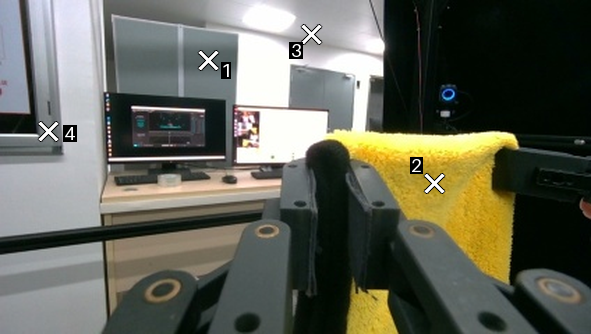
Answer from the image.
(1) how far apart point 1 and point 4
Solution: About 0.99 meters.
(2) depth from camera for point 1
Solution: About 1.79 meters.
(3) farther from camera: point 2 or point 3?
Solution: Point 3.
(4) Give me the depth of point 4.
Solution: About 1.00 meters.
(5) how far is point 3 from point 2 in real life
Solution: About 4.82 meters.
